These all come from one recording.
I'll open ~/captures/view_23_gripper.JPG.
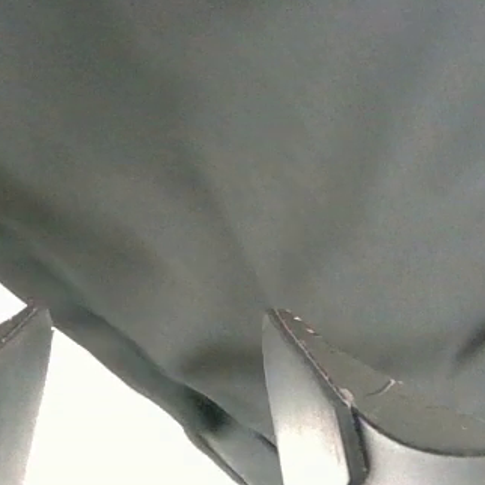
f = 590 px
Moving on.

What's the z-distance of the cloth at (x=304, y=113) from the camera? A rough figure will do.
205 millimetres
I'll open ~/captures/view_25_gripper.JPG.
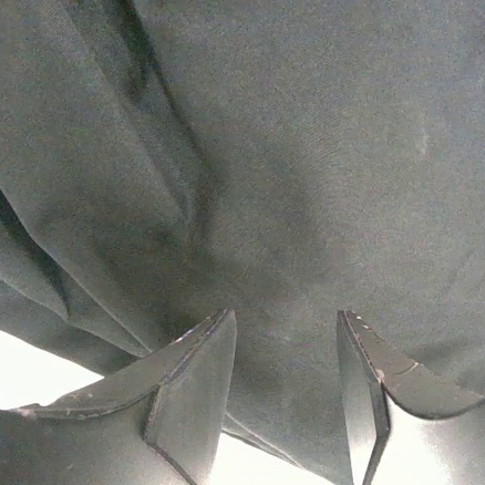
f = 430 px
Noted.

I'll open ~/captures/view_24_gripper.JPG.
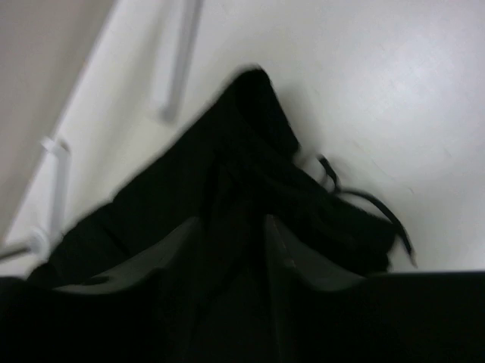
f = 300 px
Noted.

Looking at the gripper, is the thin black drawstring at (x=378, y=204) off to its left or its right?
right
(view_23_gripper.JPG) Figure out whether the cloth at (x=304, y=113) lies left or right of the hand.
right
